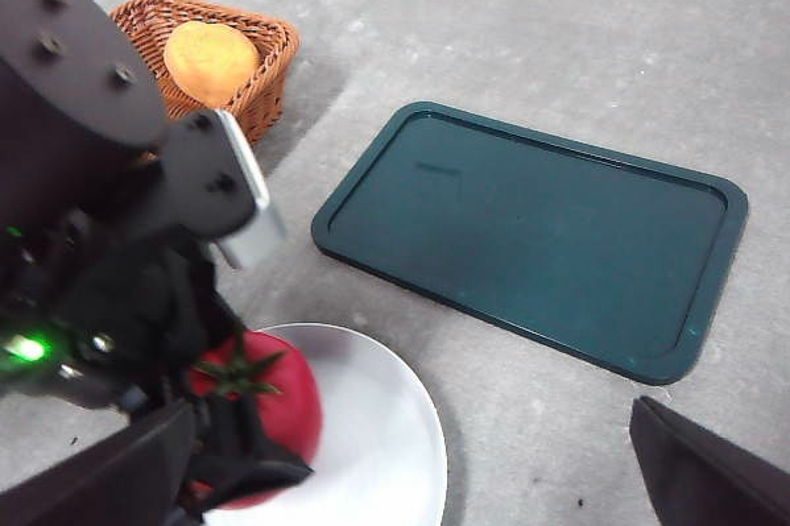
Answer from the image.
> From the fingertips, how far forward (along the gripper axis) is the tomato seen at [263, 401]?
4.6 inches
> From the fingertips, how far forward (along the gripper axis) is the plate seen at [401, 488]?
5.9 inches
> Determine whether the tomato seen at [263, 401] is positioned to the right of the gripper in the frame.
No
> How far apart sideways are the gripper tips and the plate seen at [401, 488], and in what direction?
0.2 inches left
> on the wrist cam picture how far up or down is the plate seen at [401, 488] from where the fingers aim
5.9 inches down
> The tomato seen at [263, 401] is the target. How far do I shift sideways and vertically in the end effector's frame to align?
2.6 inches left, 2.9 inches down
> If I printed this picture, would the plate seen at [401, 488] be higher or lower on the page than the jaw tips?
Lower
